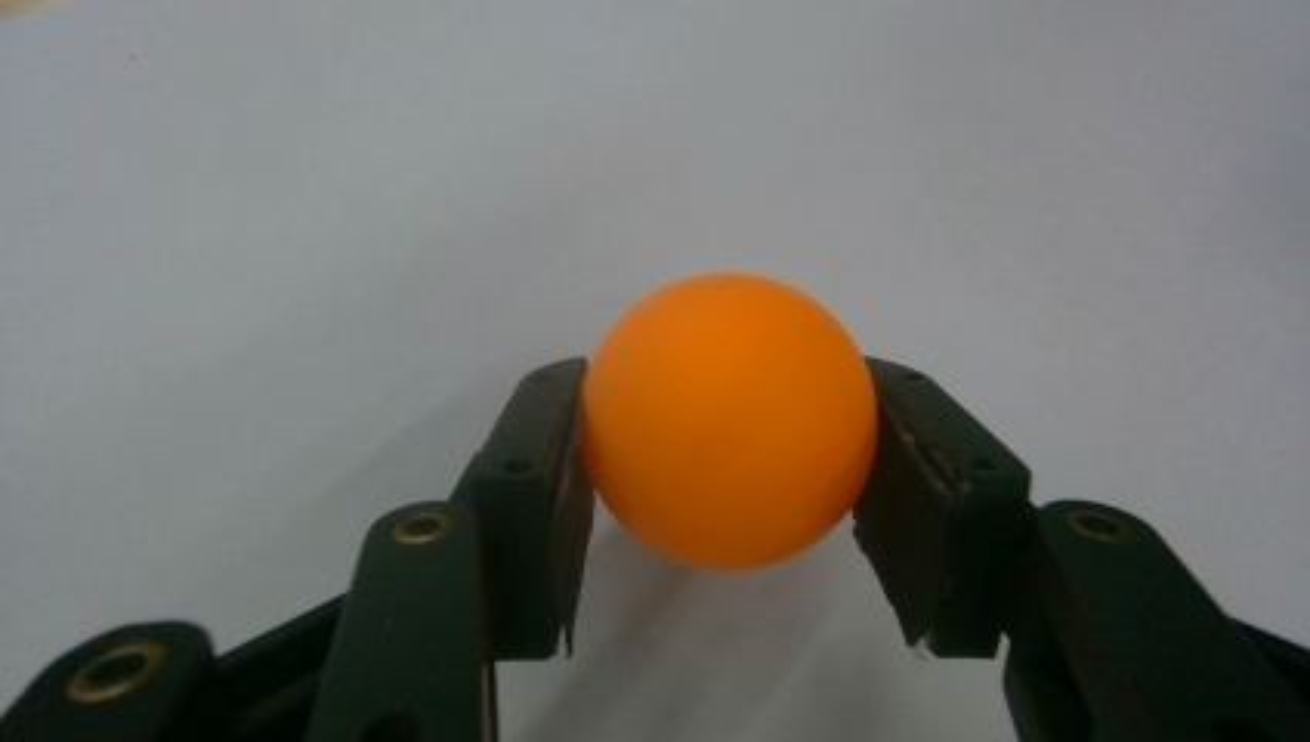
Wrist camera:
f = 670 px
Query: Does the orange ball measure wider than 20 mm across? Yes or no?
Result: yes
